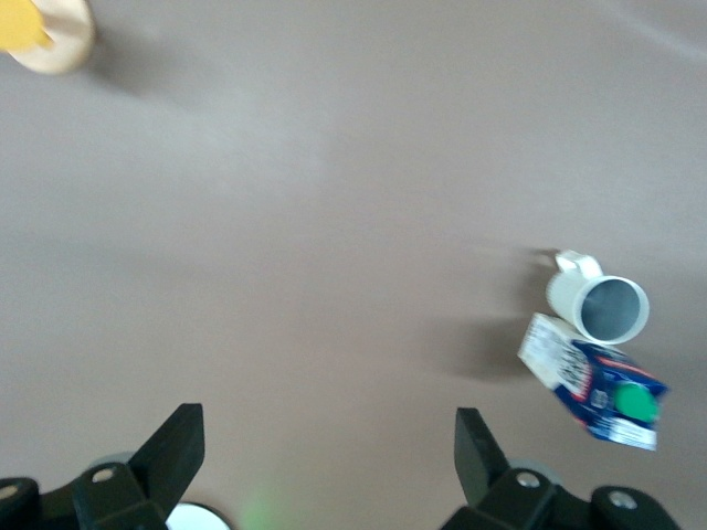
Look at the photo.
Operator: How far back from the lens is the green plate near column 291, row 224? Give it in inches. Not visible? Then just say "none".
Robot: none
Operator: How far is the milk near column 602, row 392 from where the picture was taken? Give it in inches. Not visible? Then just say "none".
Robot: It's about 17.0 inches away.
